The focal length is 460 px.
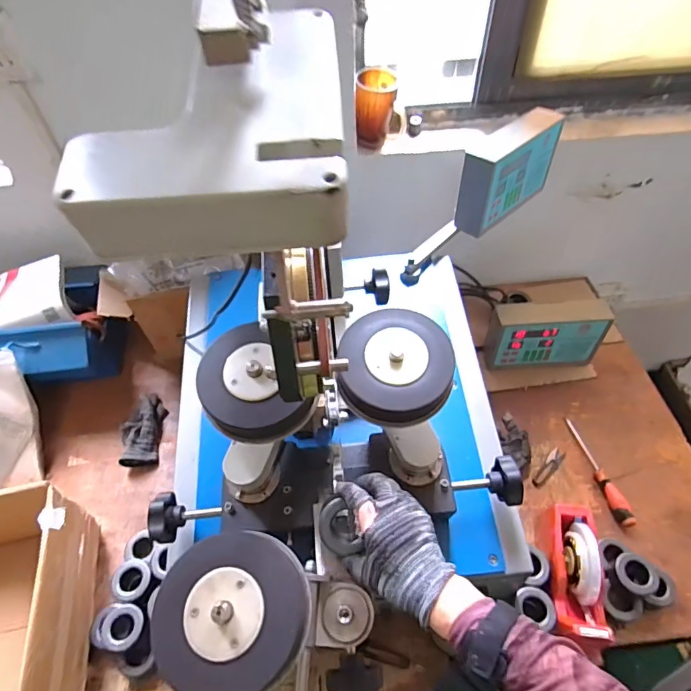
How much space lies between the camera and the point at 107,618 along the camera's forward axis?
696mm

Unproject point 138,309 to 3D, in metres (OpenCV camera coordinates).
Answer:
(-0.417, -0.073, 0.933)

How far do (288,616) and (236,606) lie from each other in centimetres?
4.7

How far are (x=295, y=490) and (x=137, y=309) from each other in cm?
53.6

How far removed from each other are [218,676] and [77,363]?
717 mm

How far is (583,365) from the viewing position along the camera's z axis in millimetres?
1003

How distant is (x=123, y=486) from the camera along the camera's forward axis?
2.921ft

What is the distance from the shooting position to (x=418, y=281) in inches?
33.43

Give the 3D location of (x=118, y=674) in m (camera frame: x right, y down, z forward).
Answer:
(-0.345, 0.501, 0.704)

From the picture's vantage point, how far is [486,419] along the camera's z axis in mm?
723

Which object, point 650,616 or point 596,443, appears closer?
point 650,616

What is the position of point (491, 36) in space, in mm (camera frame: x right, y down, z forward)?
(259, -549, 823)

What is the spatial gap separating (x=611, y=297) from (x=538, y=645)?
1.07m

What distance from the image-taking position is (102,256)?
20.0cm

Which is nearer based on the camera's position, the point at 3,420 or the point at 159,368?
the point at 3,420

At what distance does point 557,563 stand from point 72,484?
0.88m

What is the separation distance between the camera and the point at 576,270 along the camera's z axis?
122.8 centimetres

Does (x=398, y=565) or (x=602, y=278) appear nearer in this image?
(x=398, y=565)

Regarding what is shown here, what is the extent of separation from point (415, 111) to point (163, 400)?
80.0 centimetres

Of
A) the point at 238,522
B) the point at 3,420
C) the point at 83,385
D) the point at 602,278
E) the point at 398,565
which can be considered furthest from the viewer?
the point at 602,278

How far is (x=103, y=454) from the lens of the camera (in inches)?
36.91

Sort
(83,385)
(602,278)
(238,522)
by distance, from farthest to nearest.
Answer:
1. (602,278)
2. (83,385)
3. (238,522)

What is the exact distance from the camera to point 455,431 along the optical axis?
722mm
